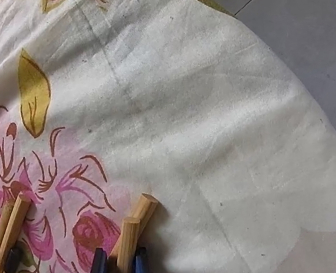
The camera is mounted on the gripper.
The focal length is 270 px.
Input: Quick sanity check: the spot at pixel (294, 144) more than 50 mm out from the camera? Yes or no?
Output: Yes
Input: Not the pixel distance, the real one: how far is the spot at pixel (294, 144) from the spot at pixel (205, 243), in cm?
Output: 5.7 cm
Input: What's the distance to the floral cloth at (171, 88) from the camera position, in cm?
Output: 11.7 cm
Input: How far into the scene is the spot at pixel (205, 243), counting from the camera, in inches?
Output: 4.3 in
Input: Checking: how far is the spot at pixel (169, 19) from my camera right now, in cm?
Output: 11.9 cm
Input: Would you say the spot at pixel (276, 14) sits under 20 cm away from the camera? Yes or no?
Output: No
